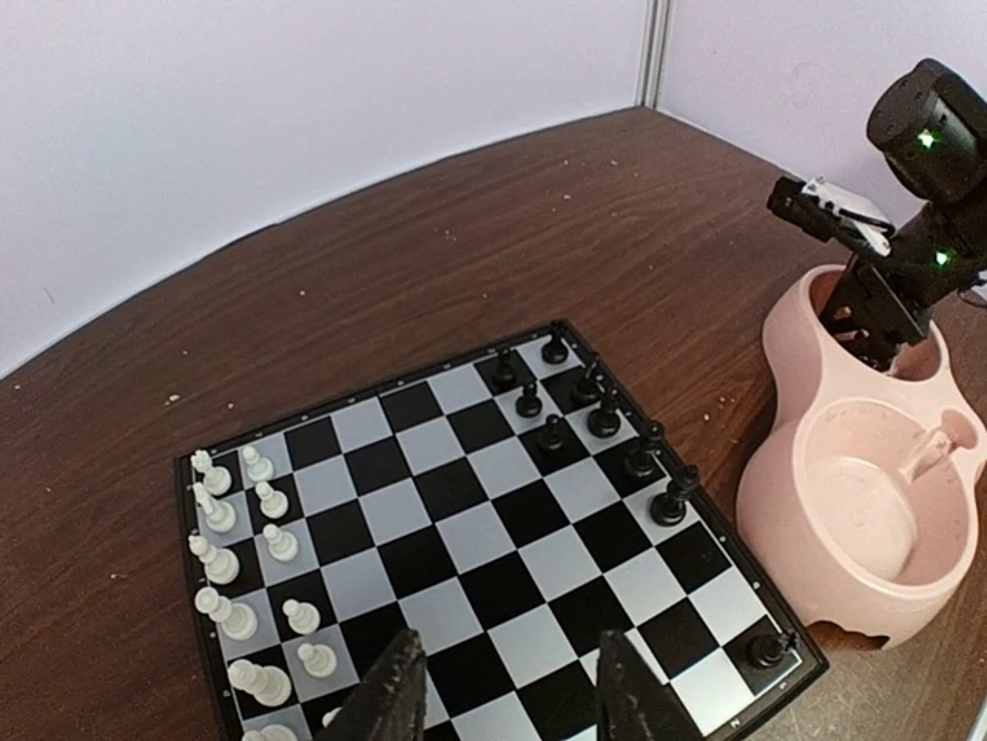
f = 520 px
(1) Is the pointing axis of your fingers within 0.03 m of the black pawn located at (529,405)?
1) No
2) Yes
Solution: 1
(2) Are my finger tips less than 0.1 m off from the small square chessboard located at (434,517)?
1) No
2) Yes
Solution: 1
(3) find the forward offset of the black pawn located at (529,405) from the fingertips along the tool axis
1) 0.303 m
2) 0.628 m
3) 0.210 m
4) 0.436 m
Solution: 3
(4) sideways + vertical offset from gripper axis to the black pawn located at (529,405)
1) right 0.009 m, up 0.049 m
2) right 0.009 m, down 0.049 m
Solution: 2
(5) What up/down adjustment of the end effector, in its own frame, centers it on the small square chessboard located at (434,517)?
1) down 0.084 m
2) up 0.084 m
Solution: 1
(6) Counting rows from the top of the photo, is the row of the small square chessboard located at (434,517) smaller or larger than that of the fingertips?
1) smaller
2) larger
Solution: 1
